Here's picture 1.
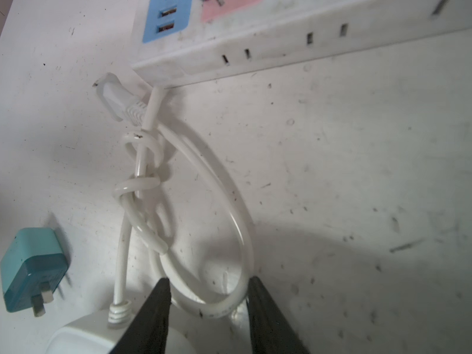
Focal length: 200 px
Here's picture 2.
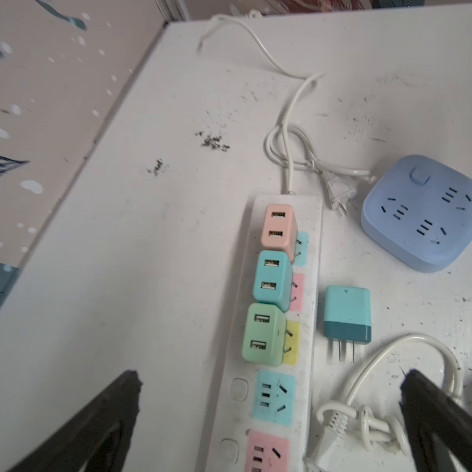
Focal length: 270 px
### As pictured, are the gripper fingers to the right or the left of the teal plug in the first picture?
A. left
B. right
B.

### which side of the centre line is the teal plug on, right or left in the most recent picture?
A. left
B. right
B.

